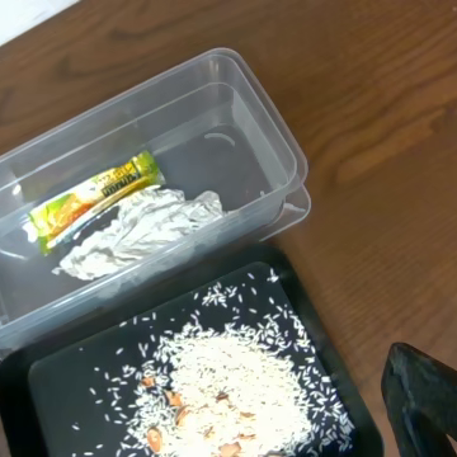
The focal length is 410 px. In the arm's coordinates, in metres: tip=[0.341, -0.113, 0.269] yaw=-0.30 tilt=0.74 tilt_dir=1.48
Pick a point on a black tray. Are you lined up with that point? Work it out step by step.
Black tray: at (46, 401)
Spot straight below the gripper: (234, 359)
Gap right in the picture ≈ -0.169 m
Gap up in the picture ≈ -0.039 m
Picture right, in the arm's axes = (cos(yaw), sin(yaw)) = (cos(-0.30), sin(-0.30)) = (0.955, -0.296)
Picture up, in the arm's axes = (-sin(yaw), cos(yaw)) = (0.296, 0.955)
Move = gap right × picture right + gap up × picture up = -0.169 × (0.955, -0.296) + (-0.039) × (0.296, 0.955) = (-0.173, 0.013) m
Goal = tip + move = (0.341, -0.113) + (-0.173, 0.013) = (0.168, -0.100) m
Length of the move = √((-0.173)² + 0.013²) = 0.173 m
Lined up (within 0.02 m)? 0.173 ≥ 0.02, so no
